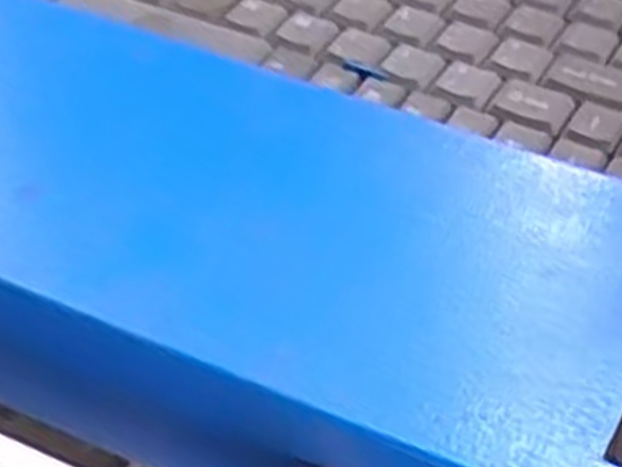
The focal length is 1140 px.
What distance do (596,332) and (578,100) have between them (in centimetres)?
8.4

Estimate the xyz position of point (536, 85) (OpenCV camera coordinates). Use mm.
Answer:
(68, -44, 334)

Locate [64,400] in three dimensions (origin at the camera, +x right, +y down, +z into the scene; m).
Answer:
(-0.061, 0.042, 0.294)

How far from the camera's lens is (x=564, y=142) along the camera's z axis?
1.035ft

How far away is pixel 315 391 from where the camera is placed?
0.899 feet

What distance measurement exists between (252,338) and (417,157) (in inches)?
2.84

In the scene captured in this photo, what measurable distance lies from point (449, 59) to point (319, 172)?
68mm

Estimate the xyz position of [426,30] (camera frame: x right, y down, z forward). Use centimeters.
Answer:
(3.7, -6.4, 35.8)

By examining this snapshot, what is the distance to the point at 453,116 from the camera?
1.070 feet

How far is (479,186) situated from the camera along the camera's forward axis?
30.6cm

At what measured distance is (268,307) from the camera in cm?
28.7

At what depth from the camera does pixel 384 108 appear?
1.080 ft

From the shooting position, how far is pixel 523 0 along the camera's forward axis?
1.204 ft

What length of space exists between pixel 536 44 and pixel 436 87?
3.9 cm

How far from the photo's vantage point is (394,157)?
313 millimetres

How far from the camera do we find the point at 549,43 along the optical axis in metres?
0.35
